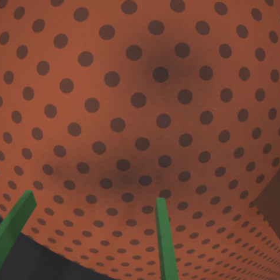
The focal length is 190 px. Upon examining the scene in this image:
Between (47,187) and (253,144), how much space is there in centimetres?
18.5

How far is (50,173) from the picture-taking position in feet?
0.472

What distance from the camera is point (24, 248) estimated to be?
13.58 inches

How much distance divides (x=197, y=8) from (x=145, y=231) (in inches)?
7.78

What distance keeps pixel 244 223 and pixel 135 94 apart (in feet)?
0.608

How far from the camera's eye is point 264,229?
188mm

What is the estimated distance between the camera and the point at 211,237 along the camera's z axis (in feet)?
0.597

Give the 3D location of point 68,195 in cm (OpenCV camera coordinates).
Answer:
(-6.4, 4.9, 15.3)

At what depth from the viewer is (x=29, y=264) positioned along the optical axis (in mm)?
319

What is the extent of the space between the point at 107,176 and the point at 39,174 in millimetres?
62

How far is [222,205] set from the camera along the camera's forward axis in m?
0.164

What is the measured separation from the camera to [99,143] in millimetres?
135

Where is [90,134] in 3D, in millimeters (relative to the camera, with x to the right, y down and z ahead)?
(-36, -4, 132)

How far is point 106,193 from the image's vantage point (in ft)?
0.500

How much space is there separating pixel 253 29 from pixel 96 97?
129 mm

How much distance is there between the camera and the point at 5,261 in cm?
27.9

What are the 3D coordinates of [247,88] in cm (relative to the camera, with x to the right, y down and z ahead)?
(8.3, -3.9, 12.2)
